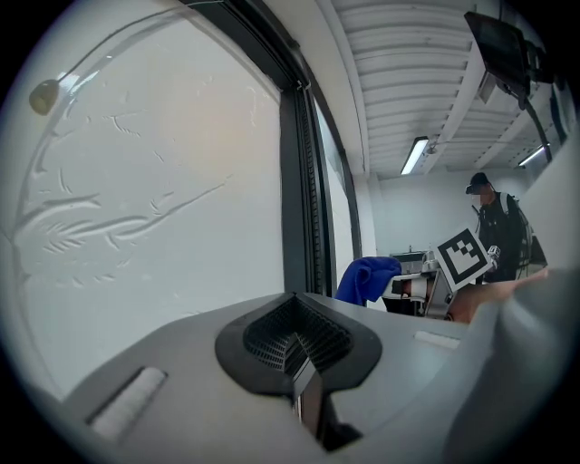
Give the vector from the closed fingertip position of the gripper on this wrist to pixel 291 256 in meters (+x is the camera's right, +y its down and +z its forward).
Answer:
(-0.007, 0.012, 0.188)

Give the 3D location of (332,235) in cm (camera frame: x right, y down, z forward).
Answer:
(10.2, 1.9, 33.0)

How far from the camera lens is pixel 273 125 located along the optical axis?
330 millimetres

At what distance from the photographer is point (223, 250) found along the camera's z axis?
18.1 cm

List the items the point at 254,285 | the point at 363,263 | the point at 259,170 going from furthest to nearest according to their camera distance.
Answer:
the point at 259,170
the point at 254,285
the point at 363,263

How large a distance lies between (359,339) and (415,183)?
401.4 cm

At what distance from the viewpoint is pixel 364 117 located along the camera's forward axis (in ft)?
4.325

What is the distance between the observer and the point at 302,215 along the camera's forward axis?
0.976 feet

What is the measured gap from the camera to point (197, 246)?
5.83 inches

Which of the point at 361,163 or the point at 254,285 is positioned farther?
the point at 361,163

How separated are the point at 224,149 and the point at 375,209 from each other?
3257 mm

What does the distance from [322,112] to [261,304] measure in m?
1.856

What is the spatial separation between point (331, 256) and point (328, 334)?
9.91 inches

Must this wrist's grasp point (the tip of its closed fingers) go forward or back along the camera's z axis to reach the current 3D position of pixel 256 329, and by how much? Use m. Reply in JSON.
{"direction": "back", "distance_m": 0.046}

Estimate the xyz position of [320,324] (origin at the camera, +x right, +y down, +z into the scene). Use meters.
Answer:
(0.018, 0.061, 0.074)

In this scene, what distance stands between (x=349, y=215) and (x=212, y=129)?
6.459ft

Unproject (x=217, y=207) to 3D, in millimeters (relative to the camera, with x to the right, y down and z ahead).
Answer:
(-104, -29, 180)

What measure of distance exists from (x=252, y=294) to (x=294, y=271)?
0.352ft

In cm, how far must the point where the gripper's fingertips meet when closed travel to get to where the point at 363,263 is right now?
13.2

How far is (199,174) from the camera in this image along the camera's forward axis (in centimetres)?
15.7

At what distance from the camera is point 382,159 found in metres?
2.414

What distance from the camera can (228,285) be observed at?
0.180 m

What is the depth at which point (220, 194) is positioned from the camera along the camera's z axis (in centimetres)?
18.5

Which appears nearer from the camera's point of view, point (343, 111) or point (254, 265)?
point (254, 265)

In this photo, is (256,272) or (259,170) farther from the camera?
(259,170)

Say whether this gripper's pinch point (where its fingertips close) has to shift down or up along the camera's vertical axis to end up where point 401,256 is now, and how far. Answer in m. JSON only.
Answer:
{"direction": "down", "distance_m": 0.542}

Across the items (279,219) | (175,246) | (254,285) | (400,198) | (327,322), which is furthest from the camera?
(400,198)
